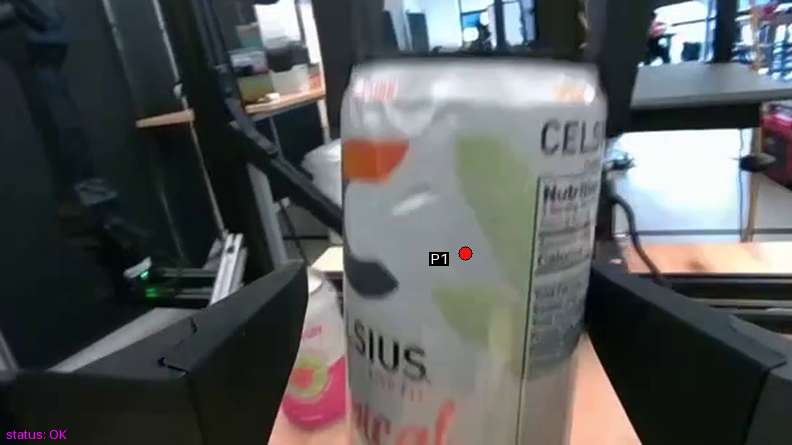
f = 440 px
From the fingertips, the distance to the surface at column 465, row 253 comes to 3.1 centimetres.
